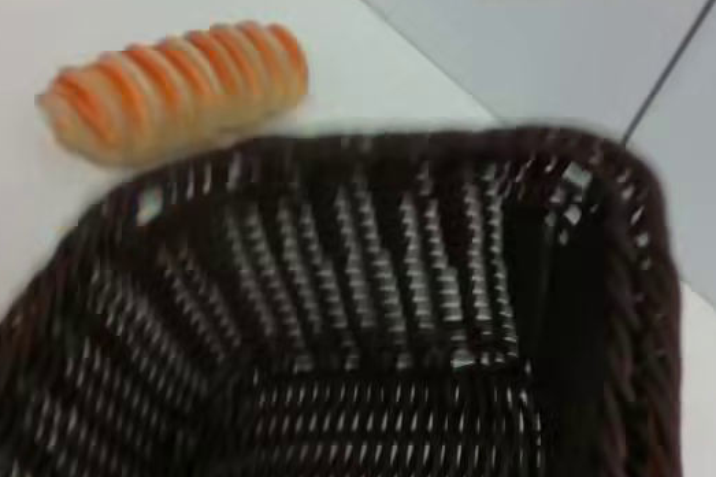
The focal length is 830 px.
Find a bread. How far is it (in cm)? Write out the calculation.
Position in the image: (173, 91)
Endpoints: (52, 131), (306, 58)
Span in pixels = sqrt((306 - 52)^2 + (131 - 58)^2) = 264 px
Physical span ≈ 14.1 cm
Depth = focal length * physical span / span in pixels = 830 * 14.1 / 264 = 44.3 cm
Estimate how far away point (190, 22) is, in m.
0.521
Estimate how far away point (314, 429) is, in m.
0.360
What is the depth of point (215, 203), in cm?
33.9
